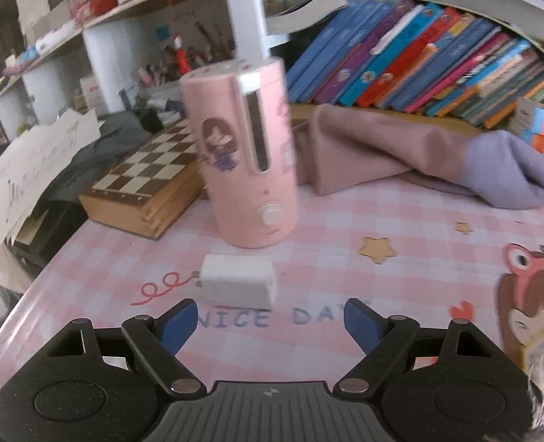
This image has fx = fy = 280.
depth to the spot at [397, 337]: 75 millimeters
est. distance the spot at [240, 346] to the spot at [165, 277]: 108 millimeters
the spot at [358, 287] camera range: 227 millimeters
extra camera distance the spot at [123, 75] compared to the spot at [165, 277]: 323 millimeters
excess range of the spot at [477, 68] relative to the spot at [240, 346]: 109 millimeters
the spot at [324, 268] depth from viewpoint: 247 millimeters
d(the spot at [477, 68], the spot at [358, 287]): 392 millimeters
